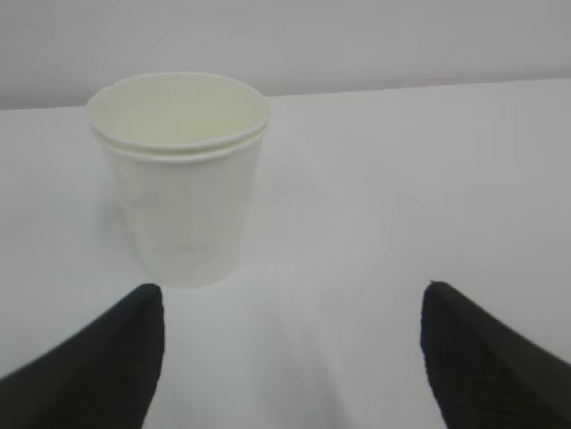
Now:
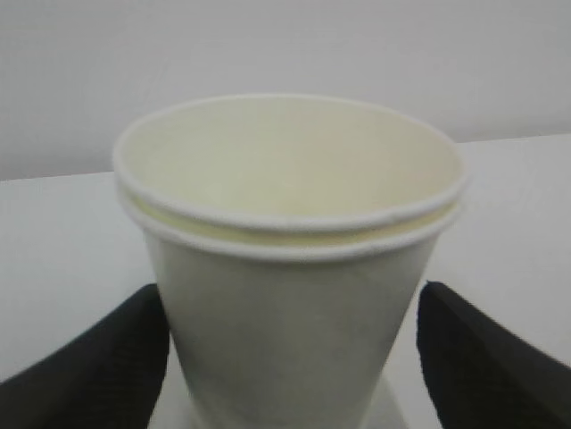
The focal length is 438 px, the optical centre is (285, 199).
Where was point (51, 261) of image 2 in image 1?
[58, 166]
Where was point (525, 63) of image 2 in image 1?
[421, 28]
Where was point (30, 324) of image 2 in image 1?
[51, 201]
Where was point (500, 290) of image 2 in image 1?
[351, 190]
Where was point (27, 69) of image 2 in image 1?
[26, 23]
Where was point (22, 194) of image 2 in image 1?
[29, 120]
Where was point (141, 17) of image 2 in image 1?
out of view
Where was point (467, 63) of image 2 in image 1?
[375, 26]
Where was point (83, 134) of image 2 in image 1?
[70, 75]
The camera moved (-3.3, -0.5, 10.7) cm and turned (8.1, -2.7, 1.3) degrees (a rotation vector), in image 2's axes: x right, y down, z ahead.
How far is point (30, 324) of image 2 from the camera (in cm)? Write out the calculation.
In image 1: (51, 201)
Lens distortion: small
With the camera's turn undone = (51, 201) rotated by (-8.1, 2.7, -1.3) degrees = (75, 268)
Disparity in y = 268 - 324 = -56 px
Pixels from centre = 268 - 199 = 69 px
Depth = (focal length · move down - pixels from centre · move ahead) / disparity = (438 · (-0.5) - 69 · 10.7) / (-56) = (-219 - 738.3) / (-56) = -957.3 / (-56) = 17.1 cm
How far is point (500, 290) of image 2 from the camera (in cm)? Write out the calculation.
In image 1: (351, 190)
Lens distortion: small
With the camera's turn undone = (351, 190) rotated by (-8.1, 2.7, -1.3) degrees = (373, 251)
Disparity in x = 373 - 500 = -127 px
Pixels from centre = 373 - 285 = 88 px
Depth = (focal length · move right - pixels from centre · move ahead) / disparity = (438 · (-3.3) - 88 · 10.7) / (-127) = (-1445.4 - 941.6) / (-127) = -2387 / (-127) = 18.8 cm
